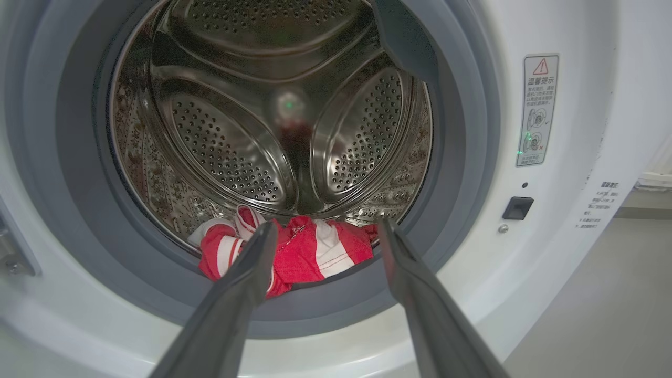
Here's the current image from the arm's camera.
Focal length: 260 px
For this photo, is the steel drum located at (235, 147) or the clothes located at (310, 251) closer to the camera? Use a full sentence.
Of the steel drum located at (235, 147) and the clothes located at (310, 251), the shallower in depth is the clothes.

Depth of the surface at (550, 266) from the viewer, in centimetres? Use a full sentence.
Along the camera's viewing axis, the surface at (550, 266) is 24.7 cm out.

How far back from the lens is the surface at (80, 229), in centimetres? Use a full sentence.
The surface at (80, 229) sits 18.1 cm from the camera.

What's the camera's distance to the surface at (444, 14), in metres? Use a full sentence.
Looking through the camera, the surface at (444, 14) is about 0.141 m away.

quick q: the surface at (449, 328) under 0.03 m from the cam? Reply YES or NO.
NO

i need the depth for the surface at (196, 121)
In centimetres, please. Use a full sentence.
The estimated depth of the surface at (196, 121) from the camera is 51.4 cm.

